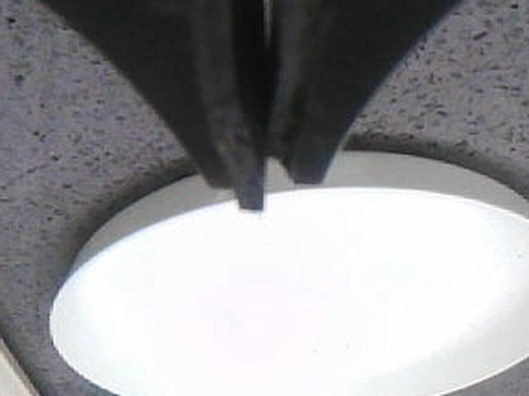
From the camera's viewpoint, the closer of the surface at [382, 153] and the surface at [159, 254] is the surface at [382, 153].
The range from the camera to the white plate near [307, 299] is 34.2 cm.
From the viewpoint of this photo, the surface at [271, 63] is 11.0 cm away.
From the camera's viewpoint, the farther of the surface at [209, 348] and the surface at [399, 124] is the surface at [209, 348].
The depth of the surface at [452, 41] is 22.9 cm.
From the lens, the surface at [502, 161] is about 27.5 cm away.
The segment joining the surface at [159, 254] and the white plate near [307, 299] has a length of 6.7 cm.
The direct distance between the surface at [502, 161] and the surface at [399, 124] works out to 4.0 cm.
